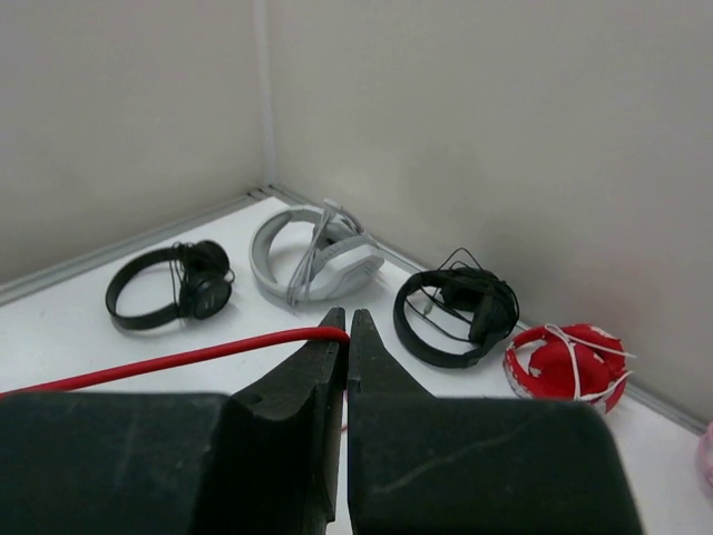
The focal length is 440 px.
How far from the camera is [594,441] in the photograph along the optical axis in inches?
1.24

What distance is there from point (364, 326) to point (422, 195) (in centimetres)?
63.4

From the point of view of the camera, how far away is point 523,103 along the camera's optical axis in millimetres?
564

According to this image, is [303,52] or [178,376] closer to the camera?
[178,376]

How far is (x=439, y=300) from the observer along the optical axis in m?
0.695

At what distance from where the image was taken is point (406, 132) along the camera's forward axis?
705 mm

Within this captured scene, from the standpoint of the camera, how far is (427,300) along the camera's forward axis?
0.693m

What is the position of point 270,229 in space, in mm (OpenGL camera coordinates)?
(-153, 56, -697)

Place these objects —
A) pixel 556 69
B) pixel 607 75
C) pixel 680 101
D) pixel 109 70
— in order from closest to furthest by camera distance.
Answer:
pixel 680 101 → pixel 607 75 → pixel 556 69 → pixel 109 70

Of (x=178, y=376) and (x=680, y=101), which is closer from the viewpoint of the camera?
(x=680, y=101)

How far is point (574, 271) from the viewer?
24.15 inches

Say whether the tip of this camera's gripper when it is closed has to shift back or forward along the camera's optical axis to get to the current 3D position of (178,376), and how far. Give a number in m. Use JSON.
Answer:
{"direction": "forward", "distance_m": 0.385}

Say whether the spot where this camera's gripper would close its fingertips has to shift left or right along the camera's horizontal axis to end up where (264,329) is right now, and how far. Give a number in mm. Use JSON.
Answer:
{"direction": "left", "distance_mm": 136}

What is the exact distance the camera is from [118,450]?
3.1cm

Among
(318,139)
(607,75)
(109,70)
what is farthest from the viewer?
(318,139)

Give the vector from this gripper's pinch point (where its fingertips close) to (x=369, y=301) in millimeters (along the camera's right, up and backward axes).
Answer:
(11, -39, -534)

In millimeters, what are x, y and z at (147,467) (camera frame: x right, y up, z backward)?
(-15, -14, -30)

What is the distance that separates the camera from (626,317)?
0.592 meters

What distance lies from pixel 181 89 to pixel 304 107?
0.220 meters

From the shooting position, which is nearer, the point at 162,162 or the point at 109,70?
the point at 109,70

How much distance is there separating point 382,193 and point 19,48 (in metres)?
0.554

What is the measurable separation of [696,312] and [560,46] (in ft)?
1.191

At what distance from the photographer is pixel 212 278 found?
1.937ft

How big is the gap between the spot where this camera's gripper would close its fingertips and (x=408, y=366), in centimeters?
46.1

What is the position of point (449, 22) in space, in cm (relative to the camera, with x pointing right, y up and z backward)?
(11.2, 32.5, -58.4)

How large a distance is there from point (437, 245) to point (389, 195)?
0.125 metres

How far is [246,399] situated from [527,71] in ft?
1.915
